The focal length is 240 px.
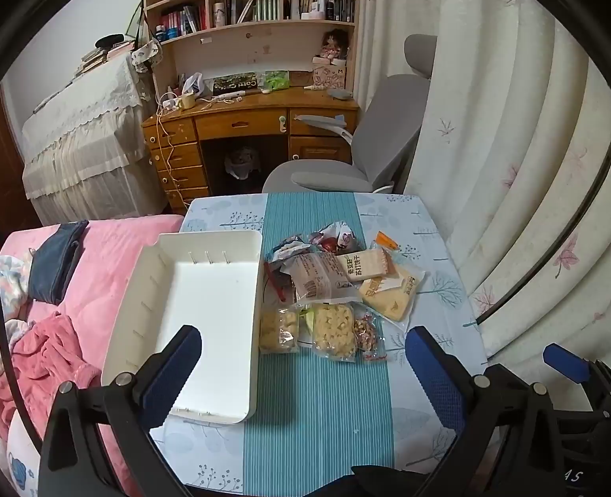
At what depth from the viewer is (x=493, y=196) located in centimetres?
35.5

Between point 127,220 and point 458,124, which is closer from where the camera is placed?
point 458,124

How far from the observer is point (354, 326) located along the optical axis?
40.8 cm

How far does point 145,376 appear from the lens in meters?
0.066

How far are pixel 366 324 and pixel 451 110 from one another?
1.699 feet

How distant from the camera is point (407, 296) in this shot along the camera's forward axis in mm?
449

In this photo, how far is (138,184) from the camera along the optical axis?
1220 millimetres

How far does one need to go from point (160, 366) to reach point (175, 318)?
0.418 m

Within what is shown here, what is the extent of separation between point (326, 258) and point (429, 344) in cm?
36.7

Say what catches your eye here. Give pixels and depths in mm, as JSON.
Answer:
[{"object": "white organizer tray", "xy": [207, 303], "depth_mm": 452}, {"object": "snack packets", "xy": [333, 295], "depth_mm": 422}]

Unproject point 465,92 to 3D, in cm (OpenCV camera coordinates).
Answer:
(34.9, -34.6, 36.4)

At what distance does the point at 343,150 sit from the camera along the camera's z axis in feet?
4.124

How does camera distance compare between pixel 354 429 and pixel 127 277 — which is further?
pixel 127 277

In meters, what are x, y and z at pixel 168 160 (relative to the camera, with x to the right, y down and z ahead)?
(-0.810, -0.532, 1.228)

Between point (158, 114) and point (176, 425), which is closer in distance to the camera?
point (176, 425)

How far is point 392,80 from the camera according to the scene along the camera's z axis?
782 millimetres

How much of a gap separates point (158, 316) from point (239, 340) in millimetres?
181

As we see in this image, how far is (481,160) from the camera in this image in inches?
15.82
